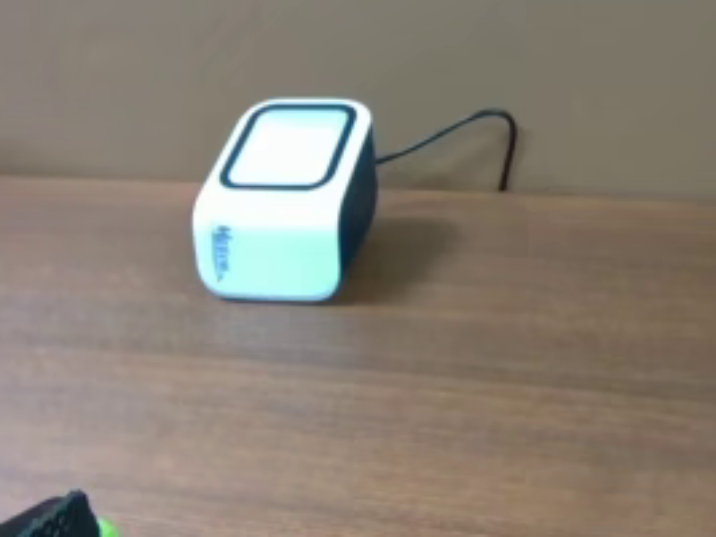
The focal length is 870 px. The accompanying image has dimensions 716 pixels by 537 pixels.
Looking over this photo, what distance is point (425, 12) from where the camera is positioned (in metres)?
0.594

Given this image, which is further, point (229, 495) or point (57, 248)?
point (57, 248)

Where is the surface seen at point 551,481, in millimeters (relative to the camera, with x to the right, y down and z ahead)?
(82, 90, 364)

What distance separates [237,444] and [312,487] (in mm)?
50

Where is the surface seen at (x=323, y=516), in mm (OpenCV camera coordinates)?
(-13, 101, 369)

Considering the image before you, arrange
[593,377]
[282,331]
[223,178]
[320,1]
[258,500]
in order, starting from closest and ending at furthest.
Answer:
[258,500] → [593,377] → [282,331] → [223,178] → [320,1]

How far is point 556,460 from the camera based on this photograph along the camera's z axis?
1.230 feet

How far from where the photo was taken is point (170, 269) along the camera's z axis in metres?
0.585

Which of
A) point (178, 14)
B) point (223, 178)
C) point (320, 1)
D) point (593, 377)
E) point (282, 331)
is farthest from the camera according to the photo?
point (178, 14)

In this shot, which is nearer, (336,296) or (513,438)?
(513,438)

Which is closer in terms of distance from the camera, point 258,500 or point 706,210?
point 258,500

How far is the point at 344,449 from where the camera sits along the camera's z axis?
0.405 meters

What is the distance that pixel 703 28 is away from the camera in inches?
20.94

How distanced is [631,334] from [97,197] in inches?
17.38

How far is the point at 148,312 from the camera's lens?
53.8 centimetres

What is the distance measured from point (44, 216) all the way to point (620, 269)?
1.408 ft

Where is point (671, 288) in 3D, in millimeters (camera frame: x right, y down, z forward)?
(181, 12, 483)

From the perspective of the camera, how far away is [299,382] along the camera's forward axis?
455 millimetres

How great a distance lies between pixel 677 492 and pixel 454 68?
0.354 metres

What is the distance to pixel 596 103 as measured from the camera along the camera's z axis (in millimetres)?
581

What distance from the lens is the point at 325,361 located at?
46.9cm

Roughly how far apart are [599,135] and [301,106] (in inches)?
8.08

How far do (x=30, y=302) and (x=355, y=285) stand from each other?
198 millimetres
